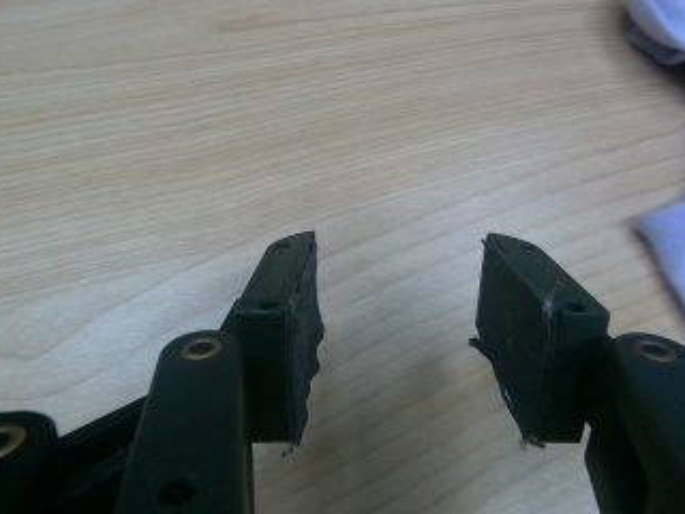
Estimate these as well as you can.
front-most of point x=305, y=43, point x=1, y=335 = point x=1, y=335
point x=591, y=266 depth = 13.3 cm
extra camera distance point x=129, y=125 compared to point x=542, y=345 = 7.8 cm
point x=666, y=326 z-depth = 12.5 cm
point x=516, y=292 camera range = 8.3 cm
